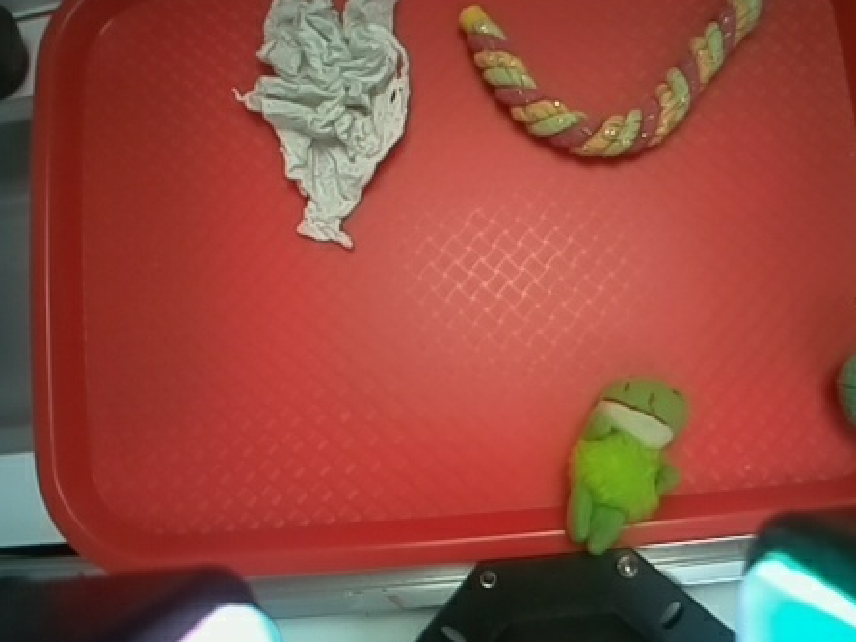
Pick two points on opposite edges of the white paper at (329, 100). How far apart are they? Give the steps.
True size ≈ 7.2 cm
Edge pixels: (262, 76), (404, 127)
Size in pixels = √((404 - 262)² + (127 - 76)²) = 151 px
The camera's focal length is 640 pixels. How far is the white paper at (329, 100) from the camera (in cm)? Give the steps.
Depth = focal length × true size / size in pixels = 640 × 7.2 / 151 = 30.5 cm
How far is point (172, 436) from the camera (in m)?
0.283
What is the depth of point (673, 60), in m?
0.298
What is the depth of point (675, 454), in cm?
28.5
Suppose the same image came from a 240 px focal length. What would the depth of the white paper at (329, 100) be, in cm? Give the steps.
Depth = focal length × true size / size in pixels = 240 × 7.2 / 151 = 11.4 cm
